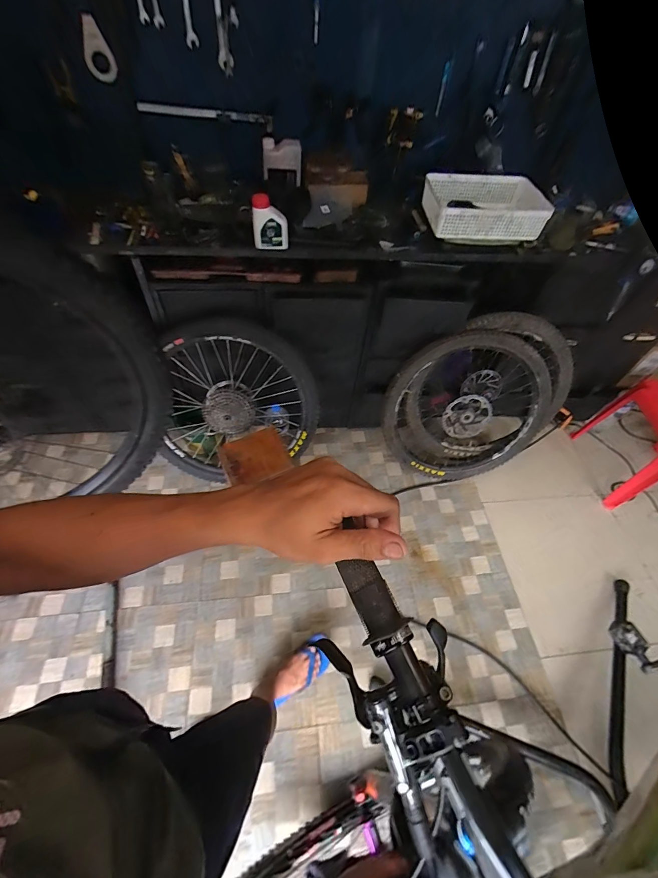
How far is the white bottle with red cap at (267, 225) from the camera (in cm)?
105.1
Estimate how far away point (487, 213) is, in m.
1.031
